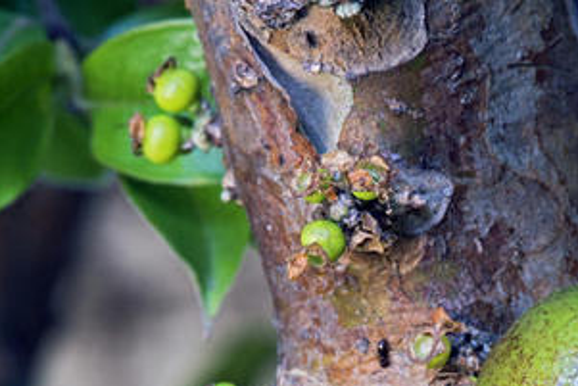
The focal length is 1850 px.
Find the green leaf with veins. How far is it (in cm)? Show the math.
Position in the image: (131, 98)
Edges: (131, 29), (158, 183)
Span in the image = sqrt((158 - 131)**2 + (183 - 29)**2) = 156 px
Physical span ~ 1.3 cm
Distance from the camera = focal length * physical span / span in the image = 1850 * 1.3 / 156 = 15.4 cm
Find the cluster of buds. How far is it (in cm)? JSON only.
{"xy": [342, 210], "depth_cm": 12.6}
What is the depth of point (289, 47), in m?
0.130
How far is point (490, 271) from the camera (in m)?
0.134
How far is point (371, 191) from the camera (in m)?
0.126
